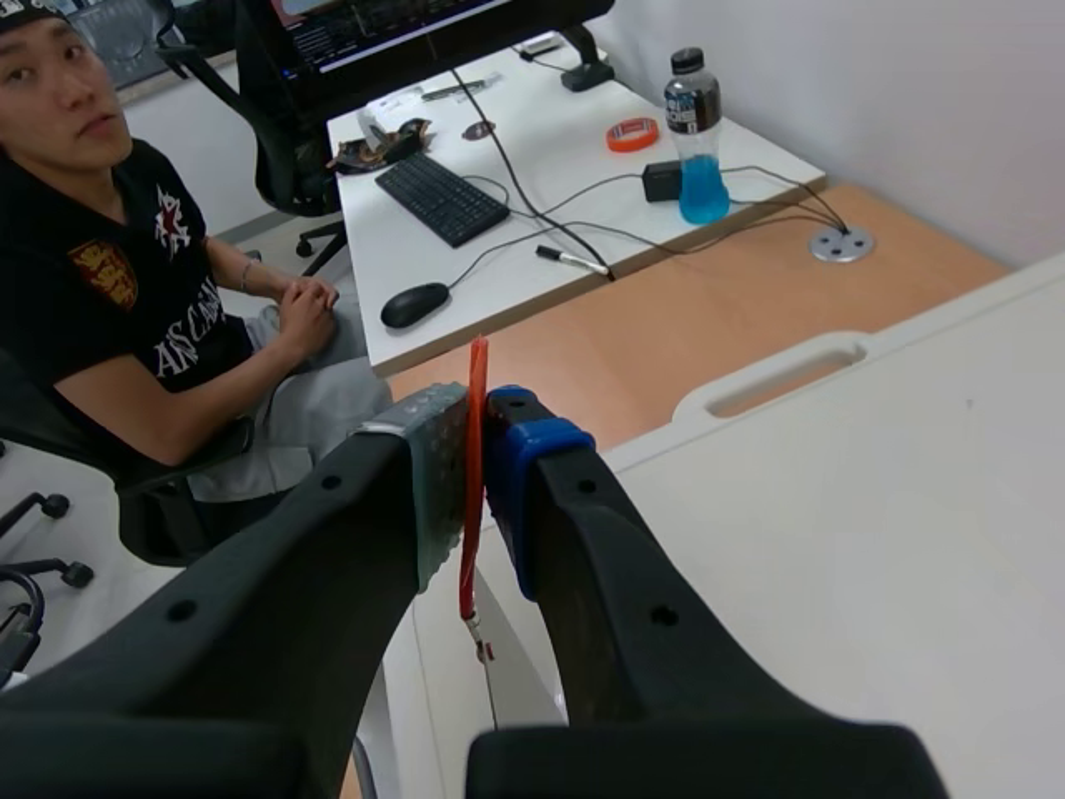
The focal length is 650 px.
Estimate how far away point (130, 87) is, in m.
2.587
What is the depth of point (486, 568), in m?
0.353
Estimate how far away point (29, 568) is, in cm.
172.9
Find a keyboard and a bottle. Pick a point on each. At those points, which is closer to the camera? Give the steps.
Keyboard: at (445, 200), depth ≈ 112.8 cm
Bottle: at (693, 92), depth ≈ 76.7 cm
Compare the depths: 76.7 < 112.8
Closer to the camera: bottle
